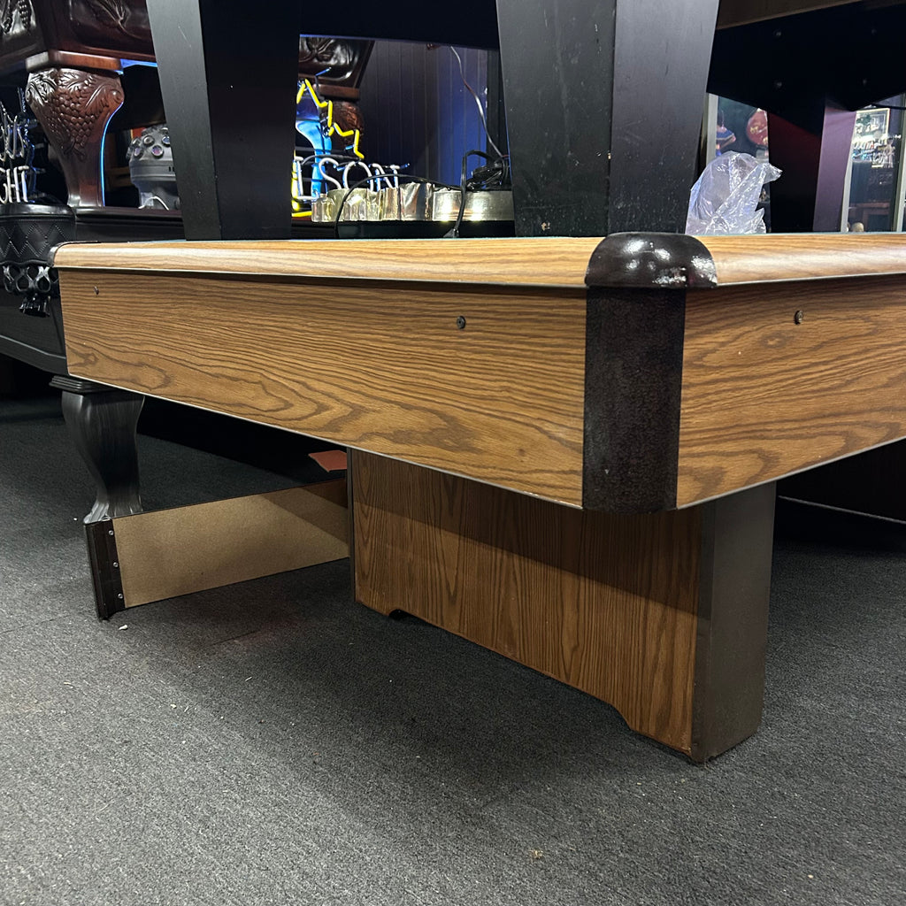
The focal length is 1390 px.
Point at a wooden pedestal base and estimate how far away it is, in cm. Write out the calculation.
Location: (582, 591)
Edge pixels: (354, 515), (763, 652)
Apparent size = sqrt((763 - 354)^2 + (652 - 515)^2) = 431 px
Real size ≈ 53.2 cm
Distance from the camera = focal length * real size / apparent size = 1390 * 53.2 / 431 = 171.6 cm
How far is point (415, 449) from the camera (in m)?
1.34
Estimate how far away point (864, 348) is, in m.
1.37
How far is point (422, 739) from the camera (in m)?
1.67
